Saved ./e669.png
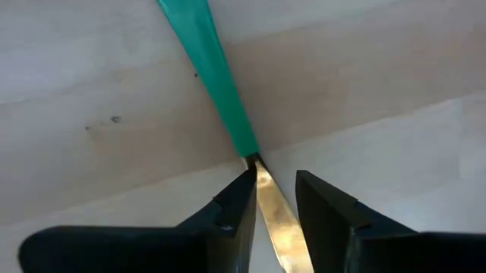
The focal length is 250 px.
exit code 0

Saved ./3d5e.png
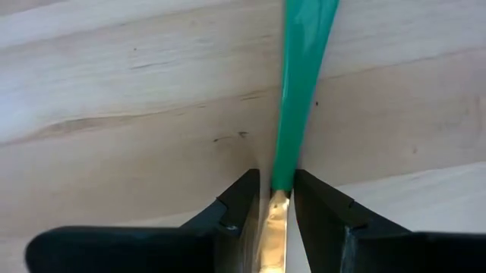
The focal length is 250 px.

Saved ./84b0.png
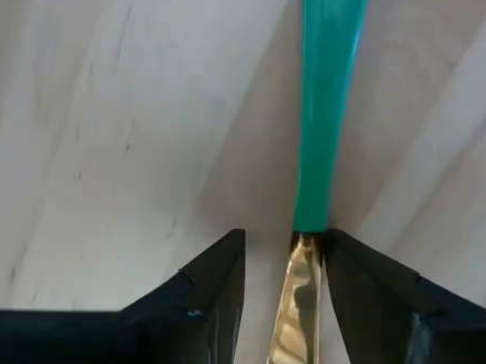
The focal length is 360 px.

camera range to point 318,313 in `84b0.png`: 11 centimeters.
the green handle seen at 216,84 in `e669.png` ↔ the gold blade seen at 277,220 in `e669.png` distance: 7 centimeters.
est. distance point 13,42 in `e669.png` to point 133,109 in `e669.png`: 5 centimeters.
